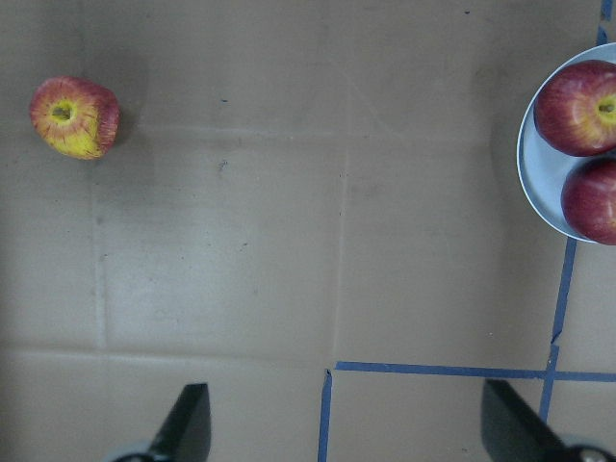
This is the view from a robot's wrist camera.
the spot at pixel x=352, y=397 vs the spot at pixel x=300, y=27, which is further away
Answer in a sentence.
Looking at the spot at pixel x=352, y=397 and the spot at pixel x=300, y=27, the one further back is the spot at pixel x=352, y=397.

Estimate the distance between the camera and the spot at pixel x=327, y=239. Answer in a sentence.
As far as I can tell, the spot at pixel x=327, y=239 is 45.0 centimetres from the camera.

What is the distance between the camera and the spot at pixel x=283, y=290? Answer in a sentence.
Measured from the camera, the spot at pixel x=283, y=290 is 46.1 centimetres away.

Range to the spot at pixel x=221, y=268? Answer in a sentence.
Measured from the camera, the spot at pixel x=221, y=268 is 45.8 centimetres away.

